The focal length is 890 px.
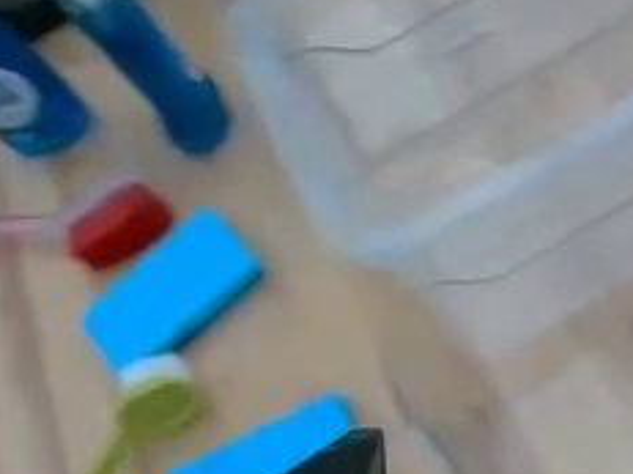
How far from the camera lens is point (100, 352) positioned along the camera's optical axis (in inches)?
22.05

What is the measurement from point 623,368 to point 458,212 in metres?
0.152

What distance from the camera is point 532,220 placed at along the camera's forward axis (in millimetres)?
344

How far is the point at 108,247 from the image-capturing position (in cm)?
57.7

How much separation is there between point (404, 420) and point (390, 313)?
6.5cm

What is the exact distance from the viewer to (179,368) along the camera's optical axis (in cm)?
49.6

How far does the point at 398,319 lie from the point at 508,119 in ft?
0.467

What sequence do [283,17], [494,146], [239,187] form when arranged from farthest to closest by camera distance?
[239,187] → [494,146] → [283,17]

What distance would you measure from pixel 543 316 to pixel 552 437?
65 millimetres

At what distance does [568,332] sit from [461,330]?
58mm

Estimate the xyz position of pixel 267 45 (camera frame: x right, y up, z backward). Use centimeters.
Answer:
(-2.0, 8.7, -42.5)

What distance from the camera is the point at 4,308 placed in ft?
2.020

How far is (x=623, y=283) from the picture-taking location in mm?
435

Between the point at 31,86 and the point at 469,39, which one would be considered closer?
the point at 469,39

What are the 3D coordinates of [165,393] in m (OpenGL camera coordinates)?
(-0.077, -0.084, -0.486)

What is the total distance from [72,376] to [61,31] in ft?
1.059

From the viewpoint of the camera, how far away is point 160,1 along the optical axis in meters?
0.730

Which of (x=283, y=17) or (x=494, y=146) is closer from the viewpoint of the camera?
(x=283, y=17)

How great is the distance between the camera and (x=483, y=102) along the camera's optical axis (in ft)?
1.780

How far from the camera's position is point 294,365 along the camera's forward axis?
19.49 inches

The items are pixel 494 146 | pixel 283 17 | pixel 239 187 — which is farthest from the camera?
pixel 239 187

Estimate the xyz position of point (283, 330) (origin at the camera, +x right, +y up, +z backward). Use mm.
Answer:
(-17, -53, -512)
